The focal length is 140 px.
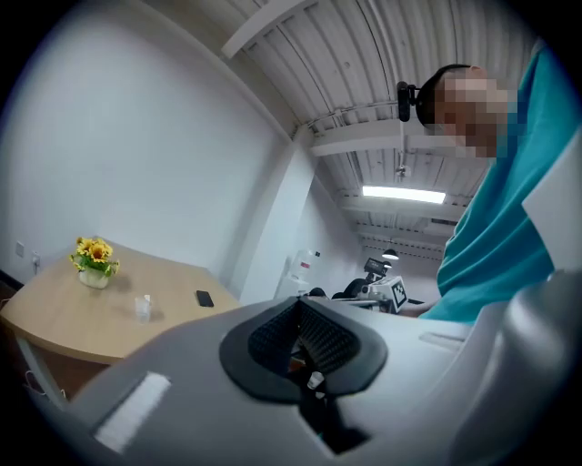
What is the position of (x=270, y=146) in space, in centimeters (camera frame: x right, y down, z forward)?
(-26.6, -107.6, 153.6)

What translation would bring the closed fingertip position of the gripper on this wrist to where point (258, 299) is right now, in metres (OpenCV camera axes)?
(-0.379, 0.703, 1.312)

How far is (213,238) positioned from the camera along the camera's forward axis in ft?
3.953

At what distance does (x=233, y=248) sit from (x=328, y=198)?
224.4 cm

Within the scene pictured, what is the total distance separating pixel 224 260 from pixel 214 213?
491 mm

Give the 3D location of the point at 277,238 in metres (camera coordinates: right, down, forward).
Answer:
(-0.160, 0.074, 1.541)

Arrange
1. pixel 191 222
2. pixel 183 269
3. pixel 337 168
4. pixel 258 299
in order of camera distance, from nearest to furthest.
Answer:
1. pixel 183 269
2. pixel 191 222
3. pixel 258 299
4. pixel 337 168

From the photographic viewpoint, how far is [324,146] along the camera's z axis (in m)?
1.699

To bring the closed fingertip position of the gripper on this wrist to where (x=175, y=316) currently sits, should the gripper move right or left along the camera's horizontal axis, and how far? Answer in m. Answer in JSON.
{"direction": "left", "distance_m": 0.469}

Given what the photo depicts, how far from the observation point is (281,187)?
4.882ft

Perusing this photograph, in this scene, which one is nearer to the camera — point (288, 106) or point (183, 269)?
point (183, 269)

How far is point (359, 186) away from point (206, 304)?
120.88 inches

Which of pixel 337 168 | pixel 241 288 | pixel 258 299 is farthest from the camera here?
pixel 337 168

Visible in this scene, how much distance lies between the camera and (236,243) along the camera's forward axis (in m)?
1.407

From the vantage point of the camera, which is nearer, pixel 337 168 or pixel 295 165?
pixel 295 165

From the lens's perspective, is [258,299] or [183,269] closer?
[183,269]

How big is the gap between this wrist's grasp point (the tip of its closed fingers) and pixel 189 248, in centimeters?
130.8

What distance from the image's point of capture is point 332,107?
1.354m

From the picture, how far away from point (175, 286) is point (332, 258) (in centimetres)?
334.4

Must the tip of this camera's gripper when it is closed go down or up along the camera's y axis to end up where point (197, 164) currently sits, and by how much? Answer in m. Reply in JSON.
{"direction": "up", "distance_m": 0.646}

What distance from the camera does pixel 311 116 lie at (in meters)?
1.571

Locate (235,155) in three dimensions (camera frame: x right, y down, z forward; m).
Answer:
(-0.576, -0.784, 1.228)

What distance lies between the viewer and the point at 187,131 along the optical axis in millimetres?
844

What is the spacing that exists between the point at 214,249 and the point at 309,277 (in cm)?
206.9

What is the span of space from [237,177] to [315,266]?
2.288 meters

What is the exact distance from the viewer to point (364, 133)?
4.426 feet

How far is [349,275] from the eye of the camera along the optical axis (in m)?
4.767
